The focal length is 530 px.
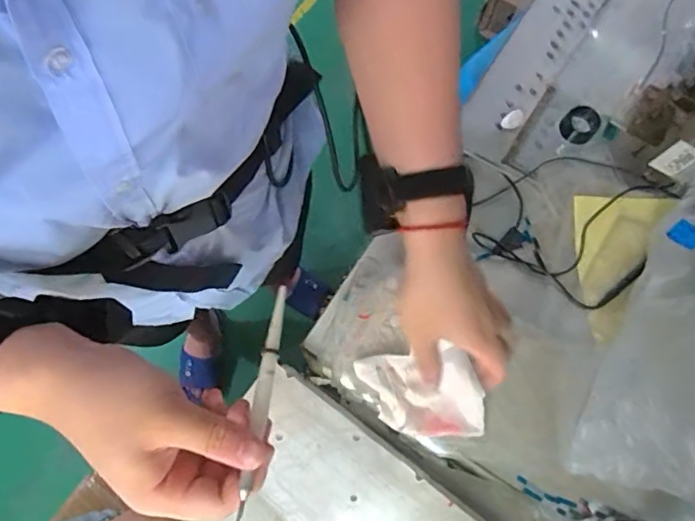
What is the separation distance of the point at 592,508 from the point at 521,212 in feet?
1.121

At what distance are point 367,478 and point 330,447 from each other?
48 mm

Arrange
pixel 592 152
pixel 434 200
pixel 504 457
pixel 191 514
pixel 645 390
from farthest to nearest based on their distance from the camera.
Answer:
pixel 592 152 → pixel 504 457 → pixel 645 390 → pixel 434 200 → pixel 191 514

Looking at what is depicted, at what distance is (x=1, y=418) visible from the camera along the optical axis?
1496 millimetres

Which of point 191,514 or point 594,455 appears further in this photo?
point 594,455

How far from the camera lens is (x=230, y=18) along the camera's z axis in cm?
24.9

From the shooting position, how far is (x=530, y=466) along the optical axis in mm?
573

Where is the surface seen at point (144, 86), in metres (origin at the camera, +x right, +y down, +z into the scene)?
(-0.096, -0.082, 0.247)

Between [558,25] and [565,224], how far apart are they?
0.981ft

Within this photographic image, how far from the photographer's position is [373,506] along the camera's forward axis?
1.726 ft

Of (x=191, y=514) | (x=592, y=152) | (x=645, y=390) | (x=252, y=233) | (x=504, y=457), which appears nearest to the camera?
(x=191, y=514)

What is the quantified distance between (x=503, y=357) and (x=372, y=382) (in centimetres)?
15.4

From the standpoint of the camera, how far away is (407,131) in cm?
39.8

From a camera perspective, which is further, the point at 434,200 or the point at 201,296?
the point at 201,296

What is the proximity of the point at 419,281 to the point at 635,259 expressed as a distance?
1.216 ft

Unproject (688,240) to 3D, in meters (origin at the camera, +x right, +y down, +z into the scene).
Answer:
(0.351, -0.020, 0.557)

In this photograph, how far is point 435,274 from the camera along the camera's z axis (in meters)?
0.413

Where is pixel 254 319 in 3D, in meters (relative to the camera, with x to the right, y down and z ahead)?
(-0.280, 0.176, 1.569)

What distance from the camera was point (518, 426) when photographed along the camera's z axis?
581 mm

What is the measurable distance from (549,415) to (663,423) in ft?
0.372

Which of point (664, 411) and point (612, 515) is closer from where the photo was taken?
point (664, 411)

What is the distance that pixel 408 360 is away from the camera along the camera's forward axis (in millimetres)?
559

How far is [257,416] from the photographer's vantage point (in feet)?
1.019
